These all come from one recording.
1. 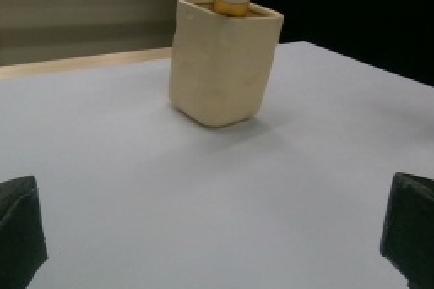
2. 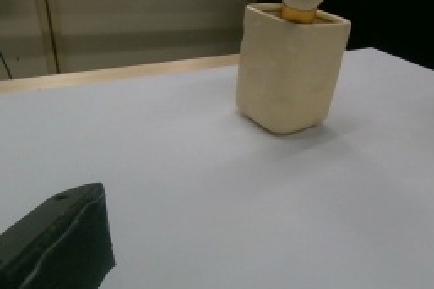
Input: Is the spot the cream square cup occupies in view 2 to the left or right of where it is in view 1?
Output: right
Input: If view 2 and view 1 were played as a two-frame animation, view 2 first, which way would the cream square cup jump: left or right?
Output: left
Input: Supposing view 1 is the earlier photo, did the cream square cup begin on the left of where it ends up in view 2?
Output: yes
